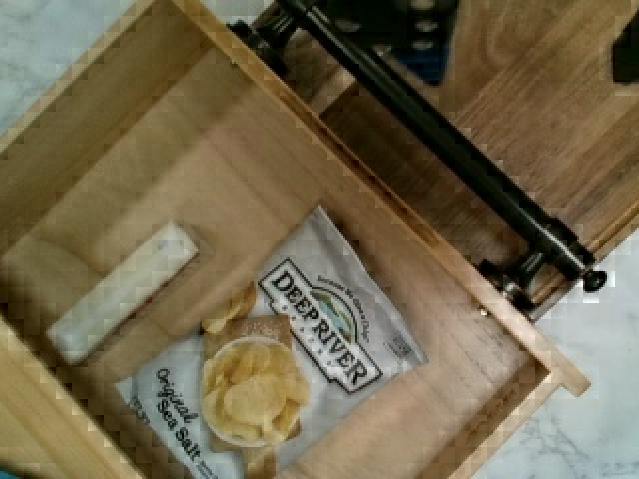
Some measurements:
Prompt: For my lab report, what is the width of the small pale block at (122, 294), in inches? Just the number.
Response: 1.2

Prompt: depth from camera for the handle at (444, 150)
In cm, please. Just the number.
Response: 38.9

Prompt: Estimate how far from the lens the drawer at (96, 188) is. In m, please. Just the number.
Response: 0.462

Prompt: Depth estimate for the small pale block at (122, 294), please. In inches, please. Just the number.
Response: 16.5

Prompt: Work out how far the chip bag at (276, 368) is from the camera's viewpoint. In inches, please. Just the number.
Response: 15.7

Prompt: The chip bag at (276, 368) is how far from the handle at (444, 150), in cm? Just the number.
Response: 17.7

